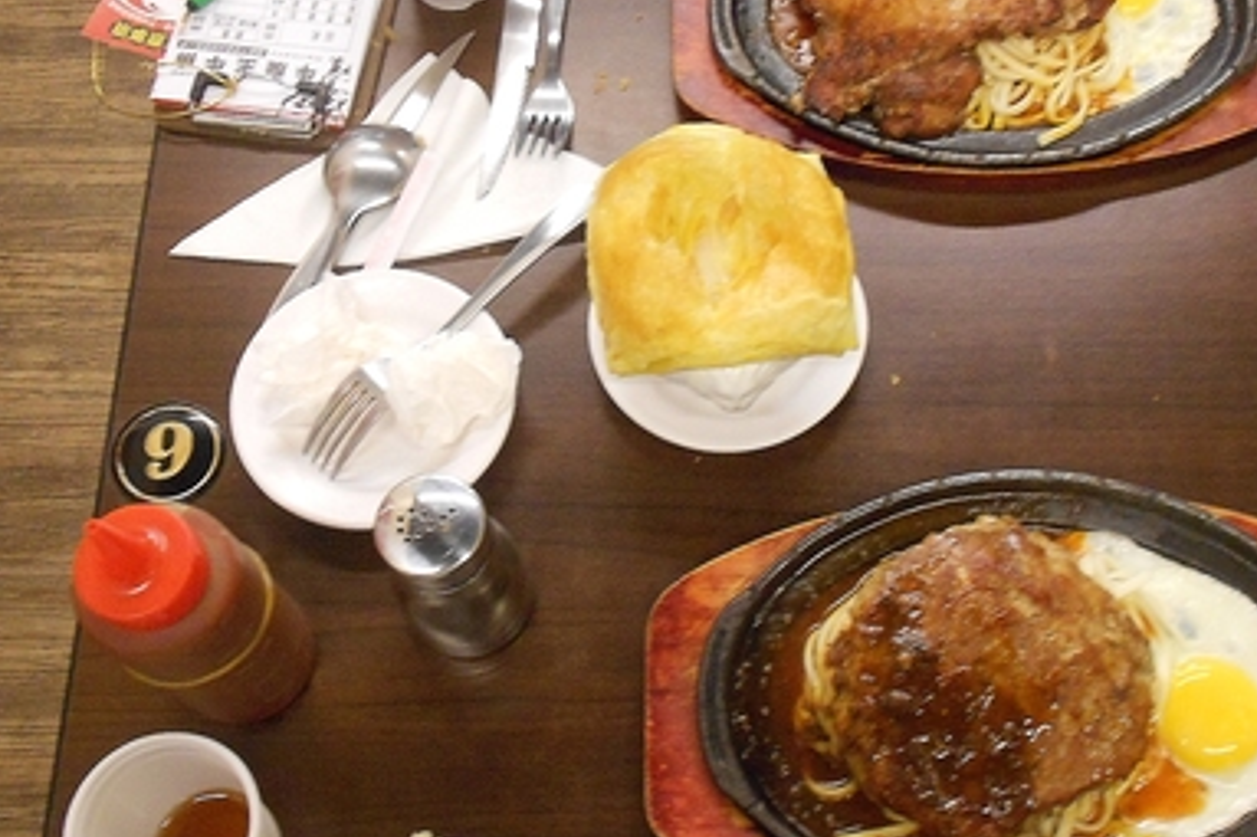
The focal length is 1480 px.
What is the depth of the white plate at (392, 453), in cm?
68.6
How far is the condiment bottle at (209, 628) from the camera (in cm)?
58.9
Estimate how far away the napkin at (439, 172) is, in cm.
75.5
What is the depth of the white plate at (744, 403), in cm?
71.1
